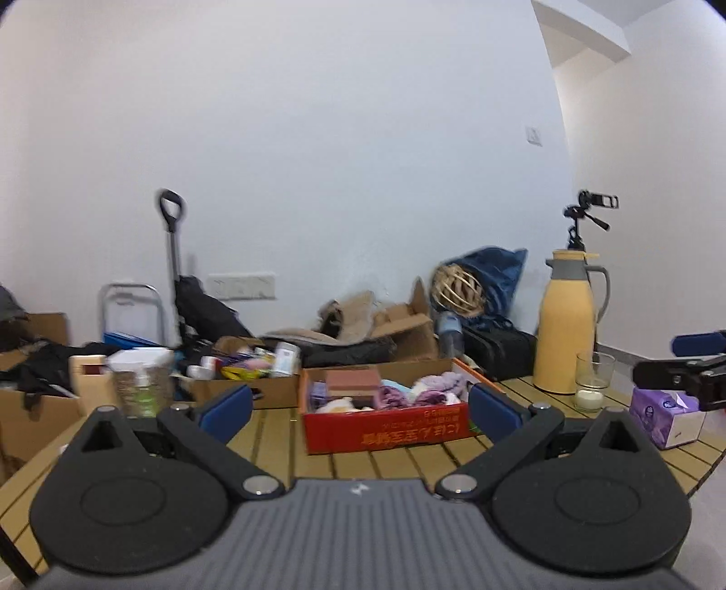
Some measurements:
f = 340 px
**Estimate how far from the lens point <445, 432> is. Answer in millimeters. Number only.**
488

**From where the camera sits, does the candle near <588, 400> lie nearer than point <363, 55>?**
yep

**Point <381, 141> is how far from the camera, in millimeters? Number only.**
1196

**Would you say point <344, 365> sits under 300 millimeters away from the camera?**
nope

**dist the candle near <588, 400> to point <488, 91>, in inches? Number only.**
53.3

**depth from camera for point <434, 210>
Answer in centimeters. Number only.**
125.7

